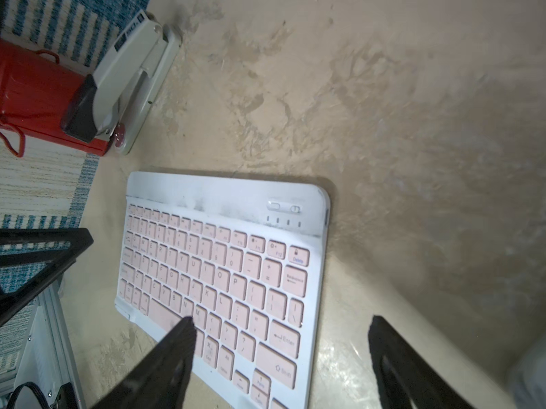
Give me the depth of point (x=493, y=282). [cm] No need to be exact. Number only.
9
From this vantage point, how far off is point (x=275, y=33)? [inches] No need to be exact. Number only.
7
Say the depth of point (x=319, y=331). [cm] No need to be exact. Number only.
14
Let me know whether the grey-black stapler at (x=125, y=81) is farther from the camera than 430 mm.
no
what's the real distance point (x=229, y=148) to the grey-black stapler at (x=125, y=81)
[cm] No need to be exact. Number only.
15
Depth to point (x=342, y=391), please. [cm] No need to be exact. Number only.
13
